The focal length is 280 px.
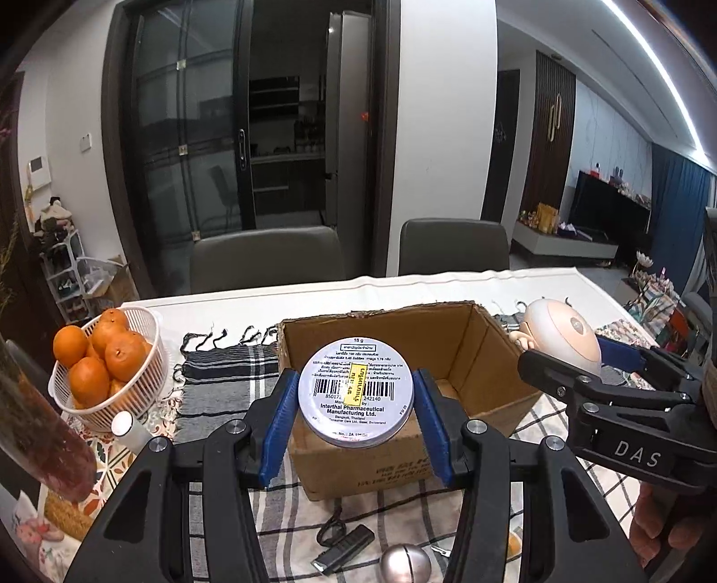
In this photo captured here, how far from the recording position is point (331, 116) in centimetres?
127.0

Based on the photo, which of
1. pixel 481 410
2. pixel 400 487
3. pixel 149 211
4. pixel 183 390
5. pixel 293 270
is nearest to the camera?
pixel 400 487

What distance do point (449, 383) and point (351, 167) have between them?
1403 millimetres

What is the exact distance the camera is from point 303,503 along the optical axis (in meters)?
0.249

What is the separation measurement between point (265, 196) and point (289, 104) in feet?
3.960

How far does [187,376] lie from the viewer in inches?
15.01

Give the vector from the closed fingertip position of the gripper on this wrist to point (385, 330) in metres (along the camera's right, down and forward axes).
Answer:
(0.033, -0.006, 0.172)

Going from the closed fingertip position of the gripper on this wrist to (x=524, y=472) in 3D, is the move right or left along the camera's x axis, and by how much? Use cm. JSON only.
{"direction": "right", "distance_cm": 5.2}

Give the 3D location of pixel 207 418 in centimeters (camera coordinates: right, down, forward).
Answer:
(-21.1, 16.1, 32.8)

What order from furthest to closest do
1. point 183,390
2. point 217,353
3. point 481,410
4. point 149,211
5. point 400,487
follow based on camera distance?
point 149,211
point 217,353
point 183,390
point 481,410
point 400,487

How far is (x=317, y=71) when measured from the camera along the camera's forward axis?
2.354 metres

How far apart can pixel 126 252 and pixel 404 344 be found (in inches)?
66.35

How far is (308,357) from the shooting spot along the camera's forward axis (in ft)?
0.995

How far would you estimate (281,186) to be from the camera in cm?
297.8

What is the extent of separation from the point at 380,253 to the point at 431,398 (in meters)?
1.497

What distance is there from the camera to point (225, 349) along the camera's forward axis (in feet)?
1.450

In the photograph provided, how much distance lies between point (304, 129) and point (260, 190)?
3.167ft

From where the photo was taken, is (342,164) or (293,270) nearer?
(293,270)

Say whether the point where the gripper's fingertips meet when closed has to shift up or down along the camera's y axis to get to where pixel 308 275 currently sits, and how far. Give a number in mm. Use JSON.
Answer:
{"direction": "up", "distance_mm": 104}

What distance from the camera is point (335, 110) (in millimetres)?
1253

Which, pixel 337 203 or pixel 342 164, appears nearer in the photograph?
pixel 342 164

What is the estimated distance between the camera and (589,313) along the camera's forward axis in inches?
21.85

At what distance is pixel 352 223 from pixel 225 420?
148.8cm

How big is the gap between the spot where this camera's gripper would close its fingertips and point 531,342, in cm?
10.0

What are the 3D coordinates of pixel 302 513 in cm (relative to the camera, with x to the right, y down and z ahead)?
(-5.9, 23.2, 23.9)

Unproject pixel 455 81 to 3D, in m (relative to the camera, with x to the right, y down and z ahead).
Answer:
(0.526, -1.167, 1.018)

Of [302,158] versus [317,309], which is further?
[302,158]
